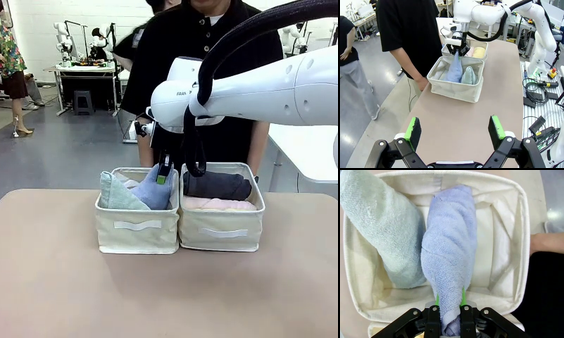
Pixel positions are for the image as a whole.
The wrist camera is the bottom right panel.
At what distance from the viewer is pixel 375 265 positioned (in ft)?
0.663

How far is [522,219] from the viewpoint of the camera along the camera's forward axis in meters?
0.180

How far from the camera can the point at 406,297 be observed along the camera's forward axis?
23.4 centimetres

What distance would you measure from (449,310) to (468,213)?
0.141 metres

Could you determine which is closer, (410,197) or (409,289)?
(410,197)

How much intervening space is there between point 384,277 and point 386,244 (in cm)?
13.7

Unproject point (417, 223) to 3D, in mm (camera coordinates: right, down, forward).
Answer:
(-59, -57, 206)

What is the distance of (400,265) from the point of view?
0.195 meters

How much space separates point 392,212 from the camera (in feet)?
0.464

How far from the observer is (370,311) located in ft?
0.538

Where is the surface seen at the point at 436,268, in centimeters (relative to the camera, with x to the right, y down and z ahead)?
(-1.9, 1.4, 14.6)

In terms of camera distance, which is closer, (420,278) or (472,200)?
(472,200)

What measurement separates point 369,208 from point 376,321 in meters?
0.166

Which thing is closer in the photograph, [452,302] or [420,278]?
[452,302]

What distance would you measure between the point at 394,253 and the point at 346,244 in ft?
0.257

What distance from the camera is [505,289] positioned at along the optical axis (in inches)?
8.82

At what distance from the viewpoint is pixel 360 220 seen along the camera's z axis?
0.361 feet
